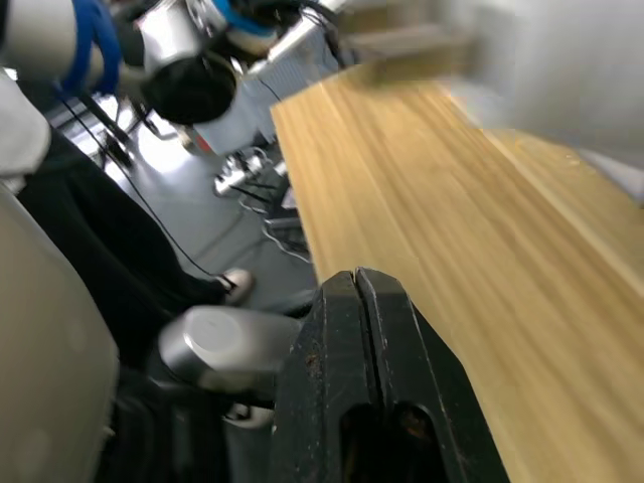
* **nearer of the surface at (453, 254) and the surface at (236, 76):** The surface at (236, 76).
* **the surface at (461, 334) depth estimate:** 318 mm.
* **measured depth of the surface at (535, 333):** 300 mm.
